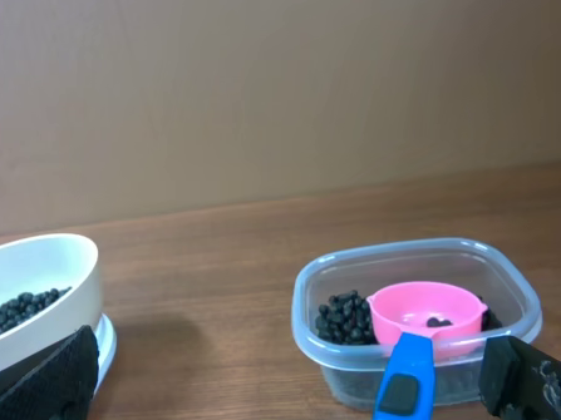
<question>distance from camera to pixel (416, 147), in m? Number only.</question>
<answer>0.596</answer>
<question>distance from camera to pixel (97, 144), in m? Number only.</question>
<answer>0.620</answer>
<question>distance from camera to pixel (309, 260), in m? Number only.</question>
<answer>0.465</answer>
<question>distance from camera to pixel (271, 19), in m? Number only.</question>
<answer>0.529</answer>
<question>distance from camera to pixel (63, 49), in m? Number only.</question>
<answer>0.560</answer>
